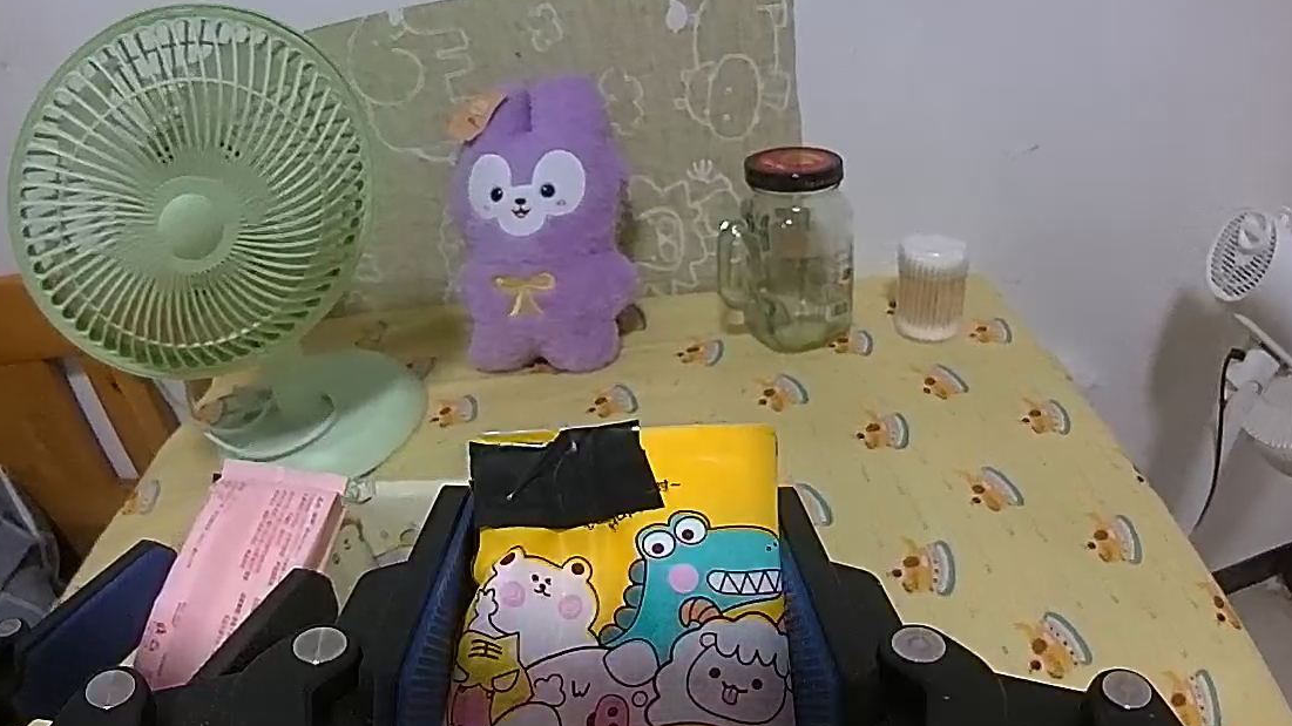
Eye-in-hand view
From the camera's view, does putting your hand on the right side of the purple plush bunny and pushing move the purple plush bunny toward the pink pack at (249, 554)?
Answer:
yes
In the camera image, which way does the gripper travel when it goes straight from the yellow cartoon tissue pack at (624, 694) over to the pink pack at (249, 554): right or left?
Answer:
left
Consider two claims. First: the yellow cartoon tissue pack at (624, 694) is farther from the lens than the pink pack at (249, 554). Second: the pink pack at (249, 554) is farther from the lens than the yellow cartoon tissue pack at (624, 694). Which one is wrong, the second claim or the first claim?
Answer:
the first claim
